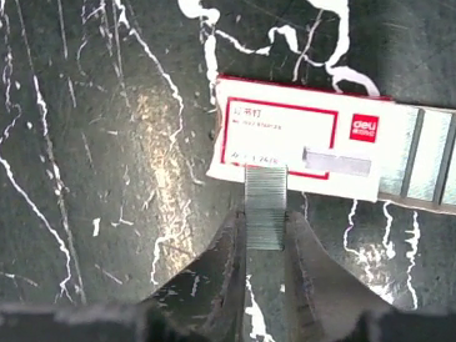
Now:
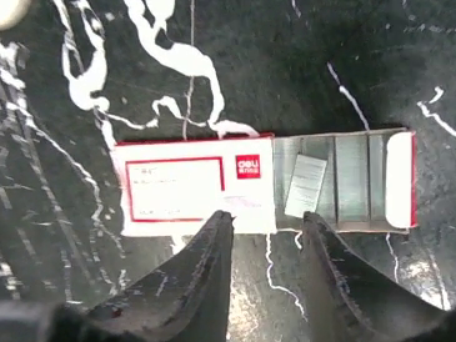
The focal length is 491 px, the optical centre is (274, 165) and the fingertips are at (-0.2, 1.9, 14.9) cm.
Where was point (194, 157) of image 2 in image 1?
[307, 107]
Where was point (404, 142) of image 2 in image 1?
out of view
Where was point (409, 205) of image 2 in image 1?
out of view
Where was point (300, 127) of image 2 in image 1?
[421, 92]
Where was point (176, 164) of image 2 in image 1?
[286, 110]
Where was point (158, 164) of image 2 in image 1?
[265, 106]
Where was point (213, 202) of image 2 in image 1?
[315, 158]
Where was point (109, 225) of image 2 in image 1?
[186, 149]
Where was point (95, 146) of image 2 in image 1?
[192, 61]
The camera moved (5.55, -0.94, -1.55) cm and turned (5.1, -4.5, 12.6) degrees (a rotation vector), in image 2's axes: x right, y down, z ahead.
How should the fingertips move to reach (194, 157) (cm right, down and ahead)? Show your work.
In image 1: (307, 107)
Lens distortion: small
Without the rotation = (307, 107) rotated by (-5.1, 4.5, -12.6) degrees = (337, 140)
Disparity in x = 337 - 194 = 143 px
Pixels from centre = 337 - 274 = 63 px
Depth = (focal length * move right - pixels from centre * move ahead) / disparity = (491 * 5.55 - 63 * (-1.55)) / 143 = (2725.05 - (-97.65)) / 143 = 2822.7 / 143 = 19.7 cm
Right of the camera = (x - centre x) * depth / focal length = (194 - 274) * 19.7 / 491 = -3.2 cm
Down from the camera = (y - centre y) * depth / focal length = (157 - 165) * 19.7 / 491 = -0.3 cm
From the fingertips = (right, down, depth) - fingertips = (-3.2, -0.3, 19.7) - (-0.2, 1.9, 14.9) = (-3.0, -2.2, 4.8) cm
Between the fingers? no
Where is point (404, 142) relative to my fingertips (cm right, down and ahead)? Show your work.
In image 1: out of view, so can't triangulate
Depth by eye: about 18.6 cm
Right of the camera = (x - centre x) * depth / focal length = (404 - 274) * 18.6 / 491 = 4.9 cm
Down from the camera = (y - centre y) * depth / focal length = (142 - 165) * 18.6 / 491 = -0.9 cm
From the fingertips = (right, down, depth) - fingertips = (4.9, -0.9, 18.6) - (-0.2, 1.9, 14.9) = (5.1, -2.8, 3.7) cm
Between the fingers? no
